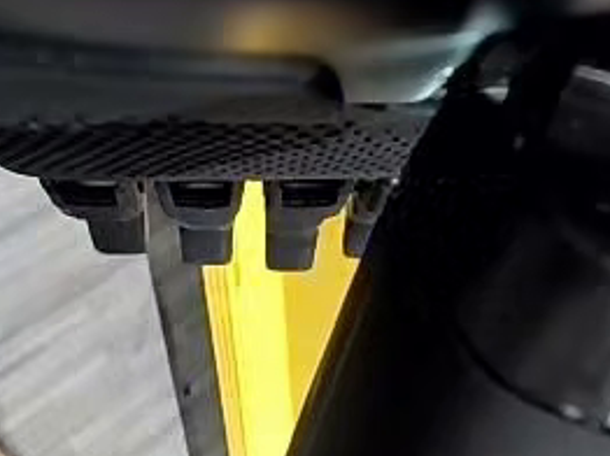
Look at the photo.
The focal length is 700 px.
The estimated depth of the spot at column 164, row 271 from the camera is 96cm.
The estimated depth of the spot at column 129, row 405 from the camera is 100cm.
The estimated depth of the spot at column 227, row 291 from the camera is 79cm.
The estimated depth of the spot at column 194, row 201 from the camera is 16cm.
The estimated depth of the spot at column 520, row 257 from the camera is 5cm.
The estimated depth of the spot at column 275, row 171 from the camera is 11cm.
